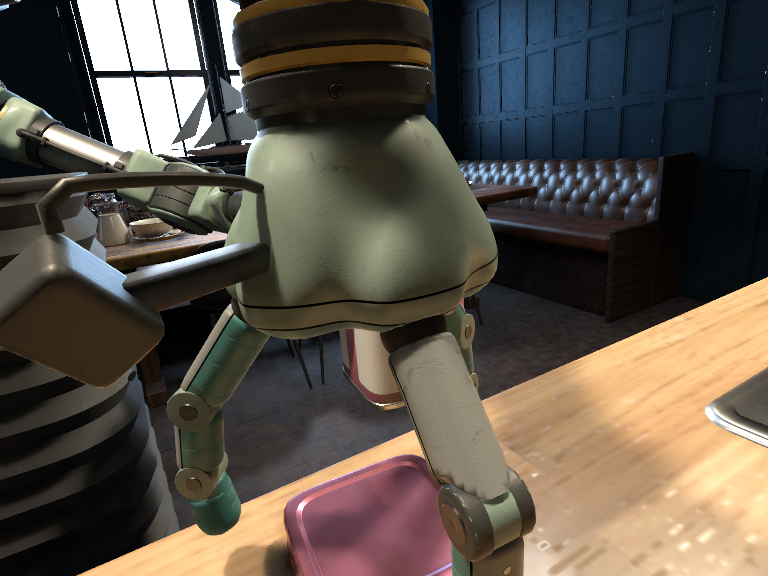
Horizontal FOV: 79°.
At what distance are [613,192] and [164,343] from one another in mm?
2945

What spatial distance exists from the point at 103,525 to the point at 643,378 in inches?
22.98

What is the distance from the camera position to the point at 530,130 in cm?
367.3

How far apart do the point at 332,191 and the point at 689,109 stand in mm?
3250

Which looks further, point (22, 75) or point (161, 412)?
point (22, 75)

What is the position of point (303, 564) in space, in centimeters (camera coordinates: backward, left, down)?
(-18.4, 3.2, 11.0)

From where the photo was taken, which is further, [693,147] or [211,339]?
[693,147]

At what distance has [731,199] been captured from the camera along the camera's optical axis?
2.577m

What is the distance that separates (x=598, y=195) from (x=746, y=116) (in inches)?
32.06

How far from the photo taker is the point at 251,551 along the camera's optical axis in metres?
0.214

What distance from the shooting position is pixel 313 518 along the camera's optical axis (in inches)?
8.17

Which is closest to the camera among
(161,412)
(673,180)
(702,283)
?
(161,412)

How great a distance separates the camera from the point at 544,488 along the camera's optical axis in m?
0.236

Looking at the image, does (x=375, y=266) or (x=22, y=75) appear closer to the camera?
(x=375, y=266)

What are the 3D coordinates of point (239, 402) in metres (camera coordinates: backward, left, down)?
(-2.137, 0.666, 0.528)

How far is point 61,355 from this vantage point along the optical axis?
8.4 centimetres

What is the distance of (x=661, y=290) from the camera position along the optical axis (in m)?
2.810

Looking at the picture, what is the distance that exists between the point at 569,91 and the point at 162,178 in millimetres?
3740

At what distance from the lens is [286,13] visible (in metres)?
0.115

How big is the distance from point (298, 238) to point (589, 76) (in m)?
3.628

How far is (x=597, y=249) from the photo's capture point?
8.495 feet

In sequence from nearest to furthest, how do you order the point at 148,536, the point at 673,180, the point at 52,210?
the point at 52,210 < the point at 148,536 < the point at 673,180

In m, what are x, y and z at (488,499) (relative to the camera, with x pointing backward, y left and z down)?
(-0.109, -0.025, 0.050)
